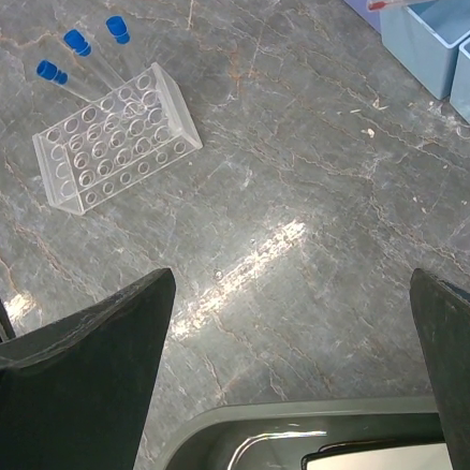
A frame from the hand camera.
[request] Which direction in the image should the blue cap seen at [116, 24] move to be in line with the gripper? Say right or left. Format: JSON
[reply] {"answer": "right"}
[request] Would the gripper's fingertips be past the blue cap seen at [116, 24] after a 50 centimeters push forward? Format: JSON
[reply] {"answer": true}
